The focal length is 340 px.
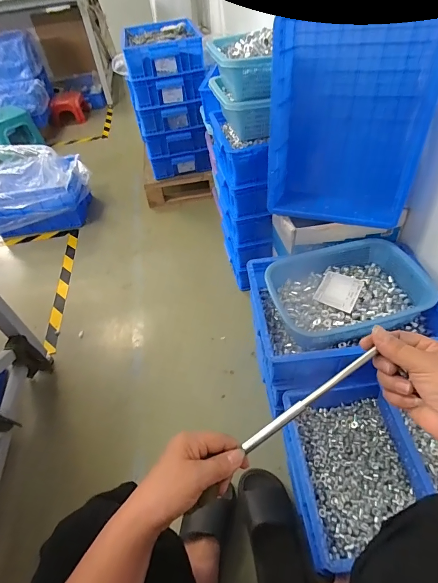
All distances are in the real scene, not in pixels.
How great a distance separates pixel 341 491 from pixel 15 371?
0.874m

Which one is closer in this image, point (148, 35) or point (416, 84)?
point (416, 84)

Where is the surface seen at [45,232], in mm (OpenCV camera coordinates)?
(-803, -271, 1564)

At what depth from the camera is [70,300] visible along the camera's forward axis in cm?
128.8

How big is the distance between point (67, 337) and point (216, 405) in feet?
1.915

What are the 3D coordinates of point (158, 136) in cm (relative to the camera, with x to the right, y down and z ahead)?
(-26.5, -68.0, 148.4)

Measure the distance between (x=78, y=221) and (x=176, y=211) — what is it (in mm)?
464

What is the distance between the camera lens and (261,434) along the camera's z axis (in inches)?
14.50

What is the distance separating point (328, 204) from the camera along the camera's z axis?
876 mm

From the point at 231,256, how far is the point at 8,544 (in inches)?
38.28

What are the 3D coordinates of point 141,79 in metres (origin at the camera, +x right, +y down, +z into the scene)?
(-0.307, -0.837, 1.333)

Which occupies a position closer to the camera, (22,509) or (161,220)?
(22,509)

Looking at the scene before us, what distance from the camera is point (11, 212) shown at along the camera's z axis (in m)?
1.499

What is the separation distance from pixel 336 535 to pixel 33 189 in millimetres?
1556

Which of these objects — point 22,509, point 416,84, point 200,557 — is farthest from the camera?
point 22,509

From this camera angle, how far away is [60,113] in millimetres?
2441

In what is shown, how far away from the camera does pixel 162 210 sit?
5.260 ft

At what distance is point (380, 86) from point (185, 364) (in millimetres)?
879

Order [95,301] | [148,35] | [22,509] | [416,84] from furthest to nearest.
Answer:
1. [148,35]
2. [95,301]
3. [22,509]
4. [416,84]

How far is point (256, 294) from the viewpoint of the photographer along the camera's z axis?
80.6 cm

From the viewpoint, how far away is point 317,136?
826mm

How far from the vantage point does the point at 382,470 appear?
677 millimetres

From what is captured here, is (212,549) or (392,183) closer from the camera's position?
(212,549)
